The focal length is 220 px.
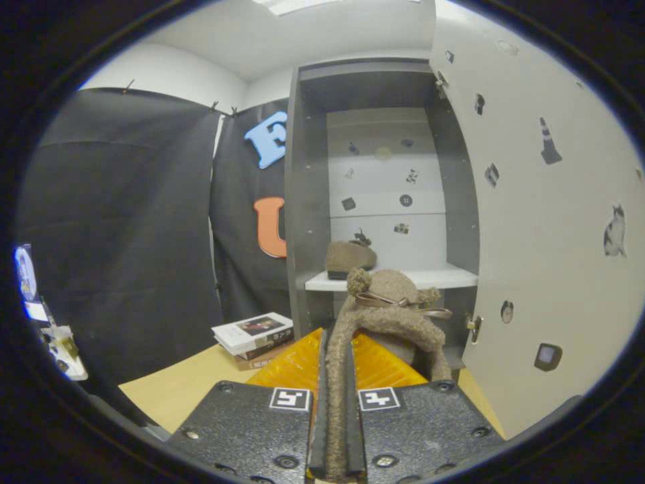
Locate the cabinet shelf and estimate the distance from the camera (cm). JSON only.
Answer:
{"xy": [434, 277], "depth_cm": 38.1}

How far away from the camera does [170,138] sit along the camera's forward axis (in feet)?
2.380

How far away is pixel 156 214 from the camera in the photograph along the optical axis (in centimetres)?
72.2

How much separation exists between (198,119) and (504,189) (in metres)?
1.328

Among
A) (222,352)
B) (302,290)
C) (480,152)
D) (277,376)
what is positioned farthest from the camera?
(222,352)

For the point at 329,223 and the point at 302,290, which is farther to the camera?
the point at 329,223

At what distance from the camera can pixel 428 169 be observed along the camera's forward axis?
0.587 meters

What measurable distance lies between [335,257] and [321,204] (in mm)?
217

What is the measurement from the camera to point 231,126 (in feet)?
3.236

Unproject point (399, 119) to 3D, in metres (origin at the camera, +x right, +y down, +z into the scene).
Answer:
(0.257, -0.482, 0.592)

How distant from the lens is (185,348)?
73.5 centimetres

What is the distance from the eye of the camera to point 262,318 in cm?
68.5

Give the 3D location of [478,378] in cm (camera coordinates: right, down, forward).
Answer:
(26.6, 27.2, 21.8)

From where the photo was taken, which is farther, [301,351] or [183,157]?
[183,157]

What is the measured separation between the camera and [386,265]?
62.3 centimetres

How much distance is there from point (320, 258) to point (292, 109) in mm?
417

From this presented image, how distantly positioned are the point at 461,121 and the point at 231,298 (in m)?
1.165

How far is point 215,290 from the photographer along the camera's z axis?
3.135ft
